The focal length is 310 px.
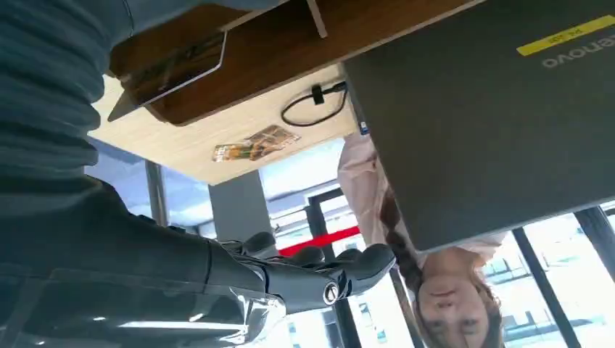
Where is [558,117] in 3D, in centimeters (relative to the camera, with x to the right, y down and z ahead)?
(17.9, -4.2, 22.2)

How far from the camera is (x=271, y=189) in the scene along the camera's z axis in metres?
3.106

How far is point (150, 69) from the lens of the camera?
149 mm

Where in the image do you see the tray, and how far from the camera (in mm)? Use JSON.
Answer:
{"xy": [254, 50], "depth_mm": 170}

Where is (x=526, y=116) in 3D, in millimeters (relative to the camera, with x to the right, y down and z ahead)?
(162, -44, 231)

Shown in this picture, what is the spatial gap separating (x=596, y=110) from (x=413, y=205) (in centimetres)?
14.2

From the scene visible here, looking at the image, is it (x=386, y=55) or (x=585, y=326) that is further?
(x=585, y=326)

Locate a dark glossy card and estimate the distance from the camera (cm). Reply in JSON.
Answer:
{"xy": [174, 68], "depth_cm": 13.7}

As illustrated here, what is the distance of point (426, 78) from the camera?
28.4 cm

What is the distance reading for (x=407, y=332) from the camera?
9.816 ft

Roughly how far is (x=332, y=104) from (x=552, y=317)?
10.691ft

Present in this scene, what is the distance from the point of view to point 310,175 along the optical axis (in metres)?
3.007

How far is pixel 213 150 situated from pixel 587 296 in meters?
3.440

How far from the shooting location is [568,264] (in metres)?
2.717

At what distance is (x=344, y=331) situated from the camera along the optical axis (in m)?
3.135

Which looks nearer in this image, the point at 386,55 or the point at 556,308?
the point at 386,55

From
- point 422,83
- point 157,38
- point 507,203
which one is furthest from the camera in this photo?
point 422,83

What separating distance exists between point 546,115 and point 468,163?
68 millimetres

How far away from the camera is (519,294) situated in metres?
2.770
